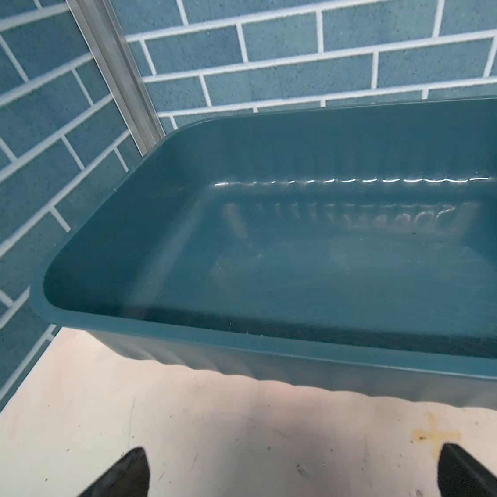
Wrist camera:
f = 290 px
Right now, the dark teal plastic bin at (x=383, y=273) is 16.7 centimetres from the gripper tips.
